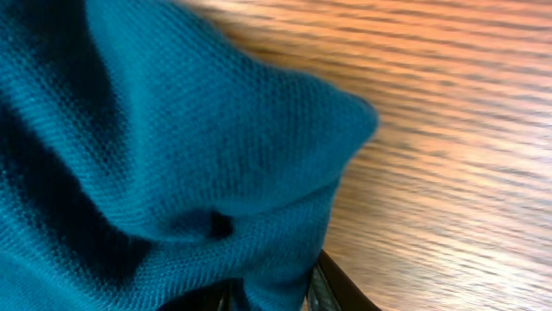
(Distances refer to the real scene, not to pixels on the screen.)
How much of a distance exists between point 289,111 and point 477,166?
5.6 centimetres

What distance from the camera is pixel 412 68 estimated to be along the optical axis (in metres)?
0.076

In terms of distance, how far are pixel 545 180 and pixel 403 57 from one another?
52 mm

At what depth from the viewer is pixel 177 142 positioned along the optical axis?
0.245 feet

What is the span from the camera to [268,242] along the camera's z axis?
77mm

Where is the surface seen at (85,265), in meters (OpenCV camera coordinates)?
(-0.054, 0.032, 0.079)

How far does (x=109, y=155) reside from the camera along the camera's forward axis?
78 mm

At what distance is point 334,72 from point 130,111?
60mm

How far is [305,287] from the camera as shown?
0.276 ft

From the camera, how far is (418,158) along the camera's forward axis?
0.082m

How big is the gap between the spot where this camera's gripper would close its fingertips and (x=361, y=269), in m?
0.031

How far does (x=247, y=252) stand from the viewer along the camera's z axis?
77 millimetres

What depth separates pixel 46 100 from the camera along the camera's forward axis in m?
0.076

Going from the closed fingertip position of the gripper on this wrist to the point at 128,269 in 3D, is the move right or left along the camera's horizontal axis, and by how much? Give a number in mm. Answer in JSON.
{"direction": "left", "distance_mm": 41}

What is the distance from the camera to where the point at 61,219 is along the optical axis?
8.0cm

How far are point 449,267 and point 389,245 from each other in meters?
0.020

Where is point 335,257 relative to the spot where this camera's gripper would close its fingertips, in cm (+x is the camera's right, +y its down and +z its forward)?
(2.2, 0.1, 0.1)

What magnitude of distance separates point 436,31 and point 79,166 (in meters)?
0.104

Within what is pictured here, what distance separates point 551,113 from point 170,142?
10.0cm

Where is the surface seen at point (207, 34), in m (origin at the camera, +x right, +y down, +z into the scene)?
(-0.017, -0.032, 0.074)

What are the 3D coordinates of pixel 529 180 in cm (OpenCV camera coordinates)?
(7.1, 0.7, 7.7)
